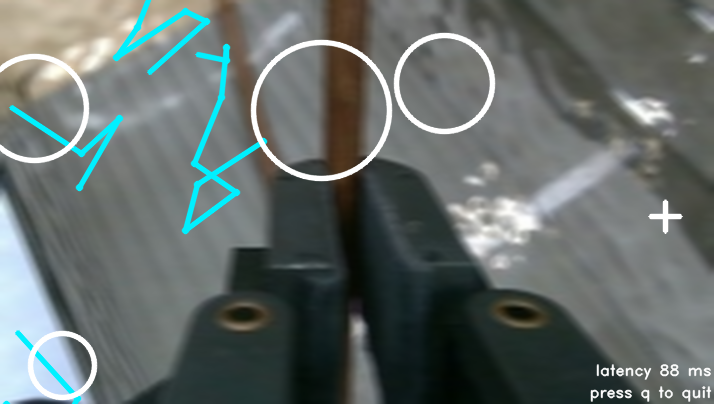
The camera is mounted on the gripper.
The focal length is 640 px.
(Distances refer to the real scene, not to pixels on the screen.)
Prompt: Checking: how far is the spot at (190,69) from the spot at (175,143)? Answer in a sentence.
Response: It comes to 3.6 centimetres.

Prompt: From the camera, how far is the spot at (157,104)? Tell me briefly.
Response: Roughly 25.4 centimetres from the viewpoint.

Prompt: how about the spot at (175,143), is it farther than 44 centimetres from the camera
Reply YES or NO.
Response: NO

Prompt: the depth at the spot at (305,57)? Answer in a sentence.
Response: It's 26.5 centimetres away.

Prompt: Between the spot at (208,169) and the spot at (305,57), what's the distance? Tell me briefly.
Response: Roughly 6.4 centimetres in a straight line.

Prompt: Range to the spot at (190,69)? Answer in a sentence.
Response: That's 26.1 centimetres.

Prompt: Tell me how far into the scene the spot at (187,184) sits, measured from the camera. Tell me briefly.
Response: Maybe 24.0 centimetres.

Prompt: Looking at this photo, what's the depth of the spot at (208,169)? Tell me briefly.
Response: 24.2 centimetres.

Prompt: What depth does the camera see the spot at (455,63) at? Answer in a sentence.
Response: It's about 24.2 centimetres away.

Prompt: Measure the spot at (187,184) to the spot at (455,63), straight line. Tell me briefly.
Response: Just about 11.1 centimetres.

